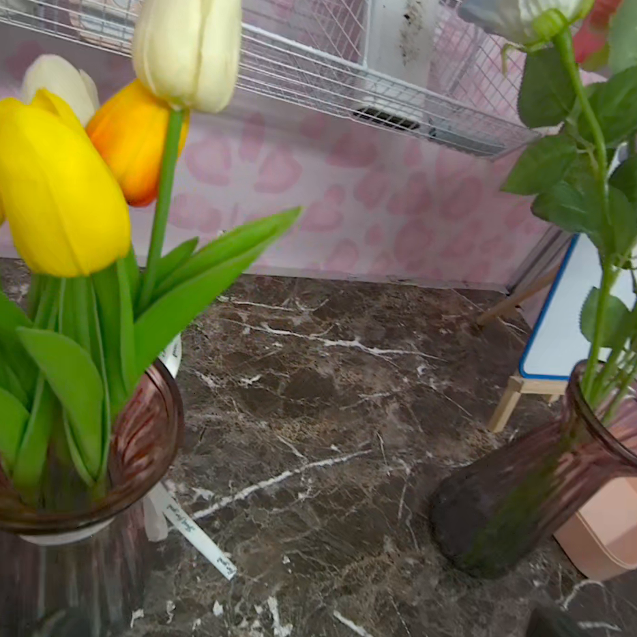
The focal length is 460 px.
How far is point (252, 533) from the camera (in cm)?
41.4
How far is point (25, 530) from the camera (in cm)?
16.2
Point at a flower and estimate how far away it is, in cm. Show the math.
Location: (190, 18)
Edge pixels: (134, 31), (240, 39)
Size in the image = sqrt((240 - 134)^2 + (39 - 31)^2) = 106 px
Real size ≈ 3.2 cm
Distance = focal length * real size / size in the image = 460 * 3.2 / 106 = 13.9 cm
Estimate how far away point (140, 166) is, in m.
0.162
